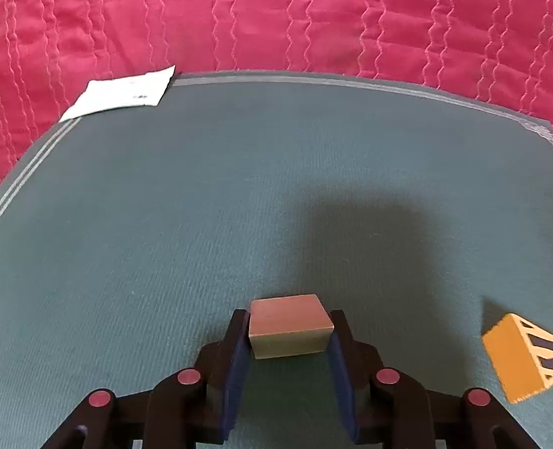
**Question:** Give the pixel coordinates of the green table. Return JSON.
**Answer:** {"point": [140, 237]}

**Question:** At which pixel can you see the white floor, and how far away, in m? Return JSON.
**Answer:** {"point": null, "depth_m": null}

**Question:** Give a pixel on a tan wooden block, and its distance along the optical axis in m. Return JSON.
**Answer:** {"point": [291, 333], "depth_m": 0.103}

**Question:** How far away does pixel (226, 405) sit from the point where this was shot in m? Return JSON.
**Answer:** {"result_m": 0.070}

